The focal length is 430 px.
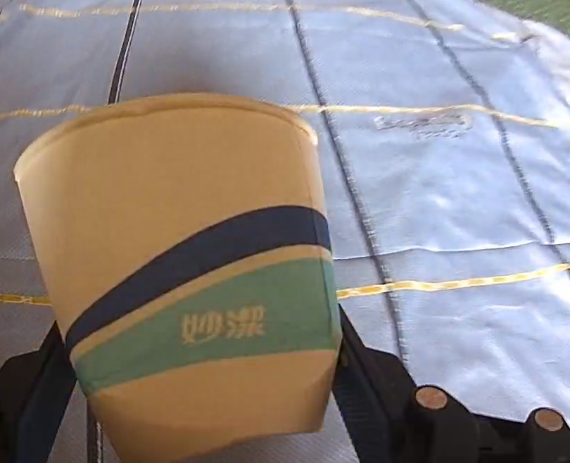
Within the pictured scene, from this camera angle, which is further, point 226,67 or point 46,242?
point 226,67

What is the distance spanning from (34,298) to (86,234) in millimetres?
171

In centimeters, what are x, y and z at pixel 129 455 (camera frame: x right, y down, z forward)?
(-3.4, 5.4, 8.8)

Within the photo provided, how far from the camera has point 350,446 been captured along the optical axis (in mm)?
201

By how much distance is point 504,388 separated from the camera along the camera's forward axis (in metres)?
0.229

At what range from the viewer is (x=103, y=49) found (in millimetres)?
338

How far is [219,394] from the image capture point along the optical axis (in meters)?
0.084

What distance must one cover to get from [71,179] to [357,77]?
32.5 centimetres

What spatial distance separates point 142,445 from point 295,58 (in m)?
0.345

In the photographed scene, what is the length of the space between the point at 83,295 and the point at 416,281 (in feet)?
0.707

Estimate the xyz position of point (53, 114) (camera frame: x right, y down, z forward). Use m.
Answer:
(-0.176, -0.090, 0.289)

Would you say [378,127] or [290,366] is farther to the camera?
[378,127]

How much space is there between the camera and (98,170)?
0.261ft

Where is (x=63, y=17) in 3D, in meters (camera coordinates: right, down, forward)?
(-0.219, -0.220, 0.360)

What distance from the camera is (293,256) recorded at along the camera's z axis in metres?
0.092

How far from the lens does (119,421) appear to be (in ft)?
0.276

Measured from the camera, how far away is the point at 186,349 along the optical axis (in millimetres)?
83

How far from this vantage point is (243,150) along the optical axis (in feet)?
0.289

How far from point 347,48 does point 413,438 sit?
0.377 m

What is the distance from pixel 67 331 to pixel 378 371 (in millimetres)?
69

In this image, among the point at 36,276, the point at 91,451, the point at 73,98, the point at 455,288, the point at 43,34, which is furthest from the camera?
the point at 43,34

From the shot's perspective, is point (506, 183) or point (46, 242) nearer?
point (46, 242)

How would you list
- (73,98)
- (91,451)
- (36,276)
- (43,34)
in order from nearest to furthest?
1. (91,451)
2. (36,276)
3. (73,98)
4. (43,34)
